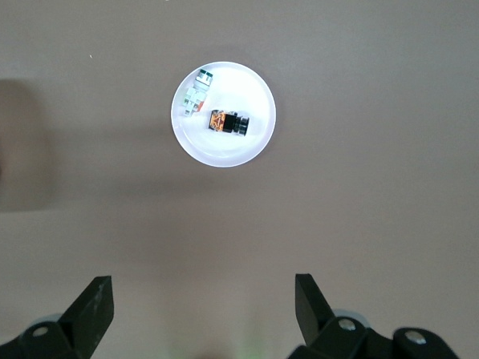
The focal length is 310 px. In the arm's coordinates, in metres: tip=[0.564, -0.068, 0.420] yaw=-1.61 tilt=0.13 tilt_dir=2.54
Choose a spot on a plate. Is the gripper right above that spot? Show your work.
Plate: at (230, 155)
Going straight down, the gripper lands at: (232, 148)
Error right in the picture ≈ -0.003 m
Error up in the picture ≈ -0.011 m
Picture right, in the arm's axes = (cos(yaw), sin(yaw)) = (cos(-1.61), sin(-1.61)) = (-0.039, -0.999)
Picture up, in the arm's axes = (-sin(yaw), cos(yaw)) = (0.999, -0.039)
Move = error right × picture right + error up × picture up = -0.003 × (-0.039, -0.999) + (-0.011) × (0.999, -0.039) = (-0.011, 0.003) m
Goal = tip + move = (0.564, -0.068) + (-0.011, 0.003) = (0.553, -0.065) m
Distance to move = √((-0.011)² + 0.003²) = 0.011 m
Lined up (within 0.02 m)? 0.011 < 0.02, so yes
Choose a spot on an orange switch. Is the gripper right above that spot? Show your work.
Orange switch: at (229, 122)
Going straight down, the gripper lands at: (232, 148)
Error right in the picture ≈ -0.003 m
Error up in the picture ≈ 0.051 m
Picture right, in the arm's axes = (cos(yaw), sin(yaw)) = (cos(-1.61), sin(-1.61)) = (-0.039, -0.999)
Picture up, in the arm's axes = (-sin(yaw), cos(yaw)) = (0.999, -0.039)
Move = error right × picture right + error up × picture up = -0.003 × (-0.039, -0.999) + 0.051 × (0.999, -0.039) = (0.051, 0.001) m
Goal = tip + move = (0.564, -0.068) + (0.051, 0.001) = (0.615, -0.067) m
Distance to move = √(0.051² + 0.001²) = 0.051 m
Lined up (within 0.02 m)? 0.051 ≥ 0.02, so no
